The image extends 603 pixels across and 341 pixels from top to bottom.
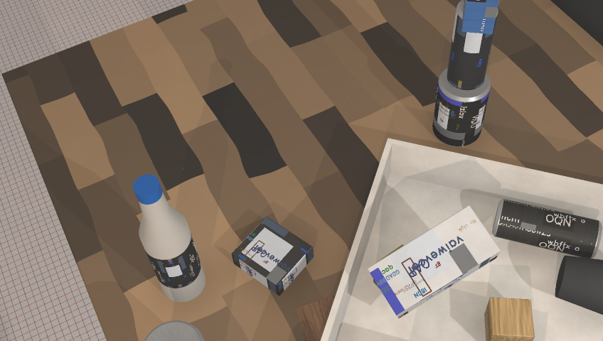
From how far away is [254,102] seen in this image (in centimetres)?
121.0

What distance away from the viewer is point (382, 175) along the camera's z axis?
1.027m

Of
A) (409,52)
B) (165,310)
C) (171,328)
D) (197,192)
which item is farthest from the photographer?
(409,52)

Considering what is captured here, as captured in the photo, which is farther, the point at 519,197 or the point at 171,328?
the point at 519,197

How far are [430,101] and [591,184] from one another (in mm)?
299

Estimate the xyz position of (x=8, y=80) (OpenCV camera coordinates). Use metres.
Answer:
(-0.500, -0.154, 1.271)

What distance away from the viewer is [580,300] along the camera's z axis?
0.921m

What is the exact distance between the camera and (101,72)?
1.270 m

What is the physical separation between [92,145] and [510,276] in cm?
66.2

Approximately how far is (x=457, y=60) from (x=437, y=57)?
24.0cm

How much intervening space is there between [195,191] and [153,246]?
22.9 cm

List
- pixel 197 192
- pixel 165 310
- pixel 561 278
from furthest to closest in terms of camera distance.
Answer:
pixel 197 192 → pixel 165 310 → pixel 561 278

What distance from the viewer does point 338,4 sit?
1339 mm

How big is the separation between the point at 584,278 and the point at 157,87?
0.727 m

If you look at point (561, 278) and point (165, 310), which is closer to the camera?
point (561, 278)

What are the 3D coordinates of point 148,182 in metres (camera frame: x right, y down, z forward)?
(-0.172, 0.014, 0.837)

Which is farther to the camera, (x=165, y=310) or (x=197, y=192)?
(x=197, y=192)

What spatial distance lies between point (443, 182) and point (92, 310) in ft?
3.138

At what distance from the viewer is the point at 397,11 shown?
4.327ft

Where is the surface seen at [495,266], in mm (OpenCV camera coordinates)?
(262, 129, 1004)

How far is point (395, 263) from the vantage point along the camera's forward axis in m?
0.877

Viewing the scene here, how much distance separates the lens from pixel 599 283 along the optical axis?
906 mm

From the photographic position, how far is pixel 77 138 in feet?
3.887
